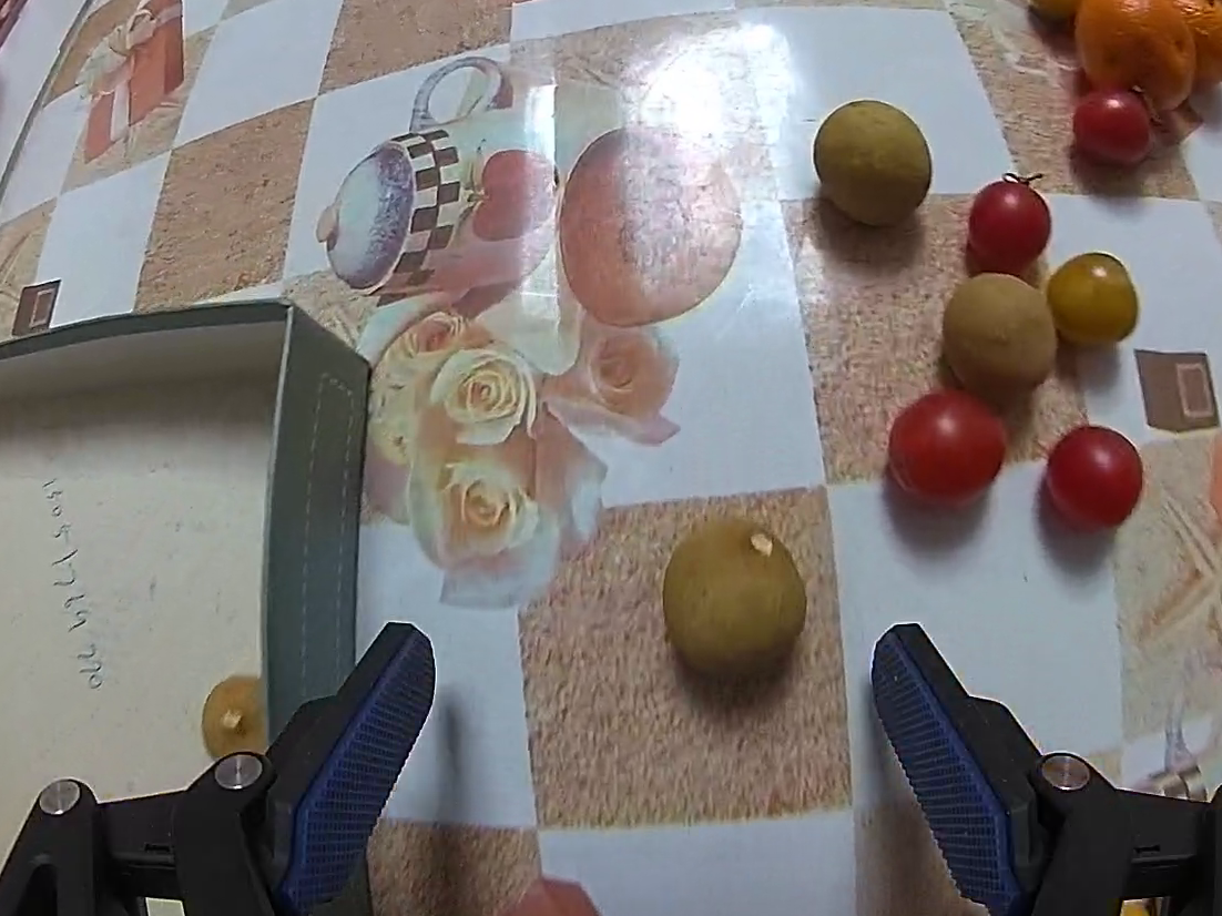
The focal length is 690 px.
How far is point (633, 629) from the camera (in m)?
0.132
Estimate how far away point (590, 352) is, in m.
0.144
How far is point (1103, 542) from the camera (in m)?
0.124
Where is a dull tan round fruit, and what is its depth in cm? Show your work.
Position in the image: (734, 590)
Opposite edges: (734, 518), (734, 678)
Size in the image = 678 - 518 = 160 px
Physical size ≈ 2.8 cm
Distance from the camera = focal length * physical size / size in the image = 690 * 2.8 / 160 = 12.1 cm
